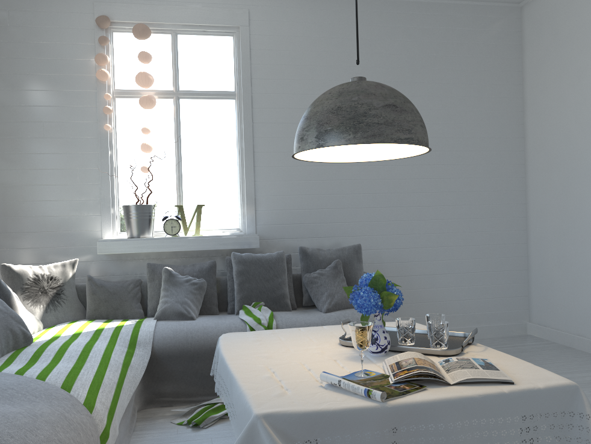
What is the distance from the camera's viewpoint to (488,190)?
590cm

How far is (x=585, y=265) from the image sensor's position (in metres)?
5.08

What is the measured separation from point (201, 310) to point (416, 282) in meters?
2.37

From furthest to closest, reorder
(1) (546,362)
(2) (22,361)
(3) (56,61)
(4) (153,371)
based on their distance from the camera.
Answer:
(3) (56,61), (1) (546,362), (4) (153,371), (2) (22,361)

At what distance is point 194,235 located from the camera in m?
5.19

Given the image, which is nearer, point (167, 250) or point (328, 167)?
point (167, 250)

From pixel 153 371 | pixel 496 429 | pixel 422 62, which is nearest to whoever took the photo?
pixel 496 429

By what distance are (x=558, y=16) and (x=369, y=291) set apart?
15.0ft

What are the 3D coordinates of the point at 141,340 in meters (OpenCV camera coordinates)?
(-1.14, 0.87, 3.94)

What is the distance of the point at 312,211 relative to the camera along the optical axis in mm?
5523

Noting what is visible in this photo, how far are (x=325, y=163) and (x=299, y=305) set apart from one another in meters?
1.52

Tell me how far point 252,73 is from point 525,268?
3664 mm

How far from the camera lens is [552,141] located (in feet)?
18.1

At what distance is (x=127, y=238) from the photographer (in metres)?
5.17

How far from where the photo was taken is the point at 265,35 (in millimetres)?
5460

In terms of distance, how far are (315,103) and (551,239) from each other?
4289mm

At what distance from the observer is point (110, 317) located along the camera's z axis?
4606 mm

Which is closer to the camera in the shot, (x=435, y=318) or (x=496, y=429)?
(x=496, y=429)

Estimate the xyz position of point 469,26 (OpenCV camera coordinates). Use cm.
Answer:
(190, -214, 588)

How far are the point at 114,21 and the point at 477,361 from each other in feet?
15.4

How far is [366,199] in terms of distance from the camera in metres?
5.64

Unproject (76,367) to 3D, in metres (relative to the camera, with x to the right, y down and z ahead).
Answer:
(-1.25, 0.82, 3.02)
